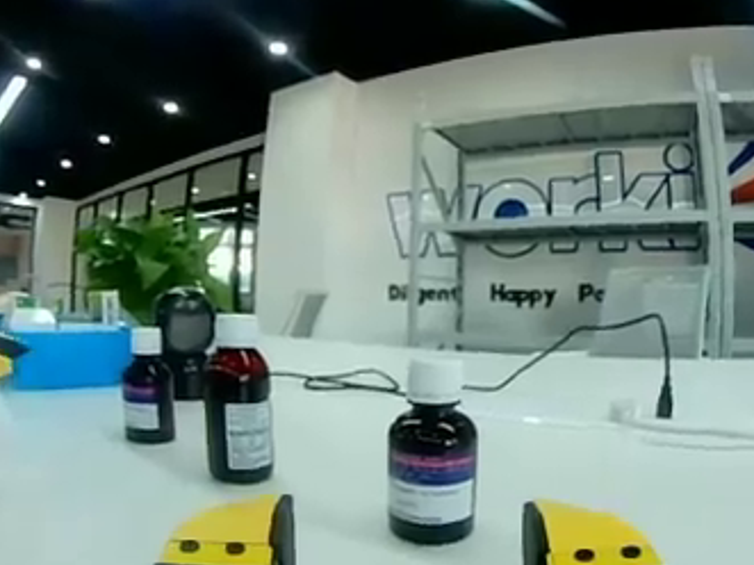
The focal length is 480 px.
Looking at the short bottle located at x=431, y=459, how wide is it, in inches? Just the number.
1.7
